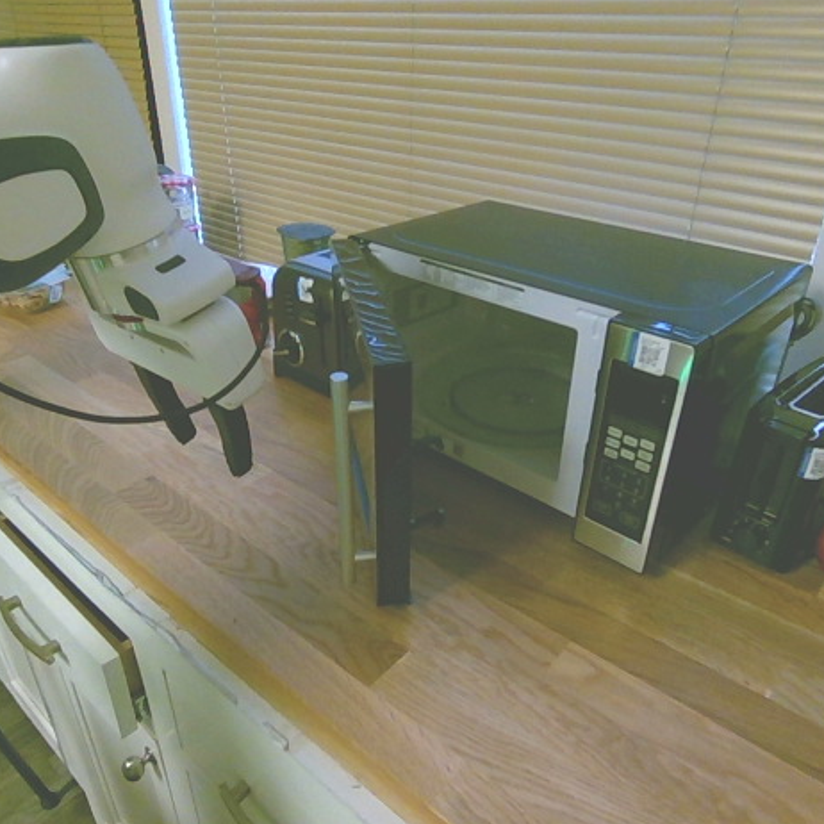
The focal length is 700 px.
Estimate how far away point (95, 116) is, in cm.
44.0
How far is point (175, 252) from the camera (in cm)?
50.4
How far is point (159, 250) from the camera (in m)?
0.50
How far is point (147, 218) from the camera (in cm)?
48.7
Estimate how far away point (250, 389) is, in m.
0.53
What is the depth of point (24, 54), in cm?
41.2
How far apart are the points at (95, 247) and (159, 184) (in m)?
0.07
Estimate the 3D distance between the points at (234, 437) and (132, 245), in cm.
17.7
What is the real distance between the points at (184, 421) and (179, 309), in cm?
20.7
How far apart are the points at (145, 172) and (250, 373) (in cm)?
15.4
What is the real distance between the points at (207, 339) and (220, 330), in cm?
1.2
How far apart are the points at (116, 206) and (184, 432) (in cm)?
24.9
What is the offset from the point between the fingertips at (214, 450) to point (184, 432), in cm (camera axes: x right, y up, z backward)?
-3.3, 1.6, -1.7
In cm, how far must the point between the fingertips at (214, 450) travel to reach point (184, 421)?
4.3
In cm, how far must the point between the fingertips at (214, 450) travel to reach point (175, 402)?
5.7
